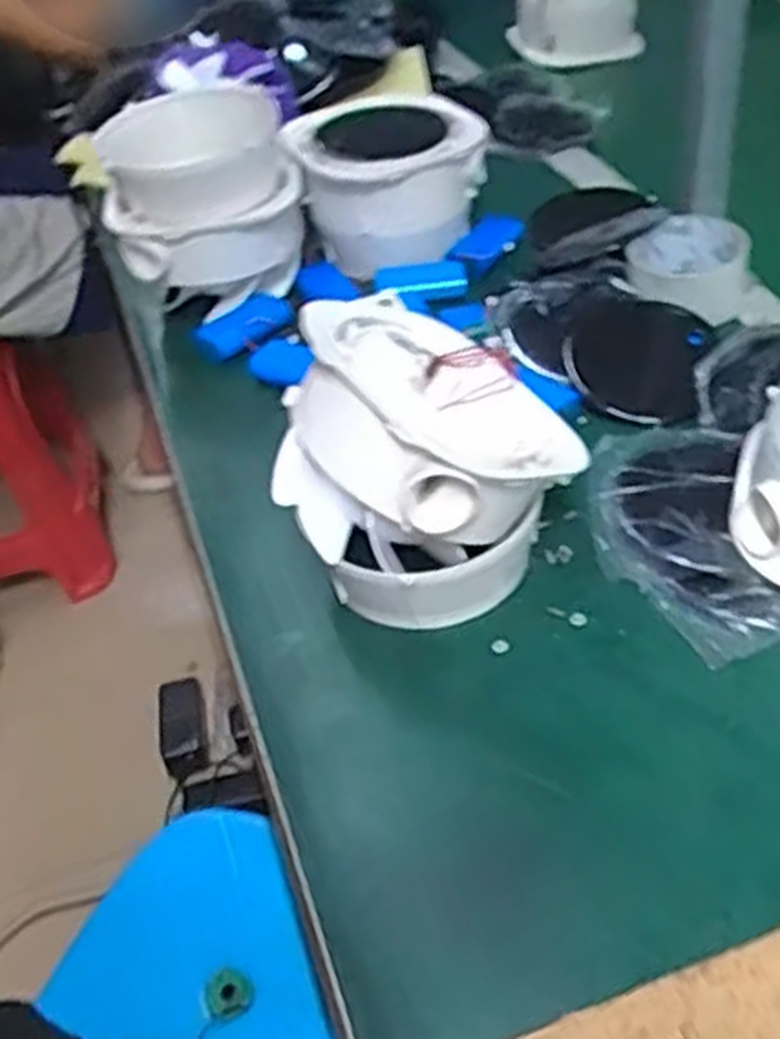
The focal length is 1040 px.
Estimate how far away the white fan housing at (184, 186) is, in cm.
77.6
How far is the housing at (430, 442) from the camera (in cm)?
52.7
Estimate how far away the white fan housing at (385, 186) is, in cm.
81.2
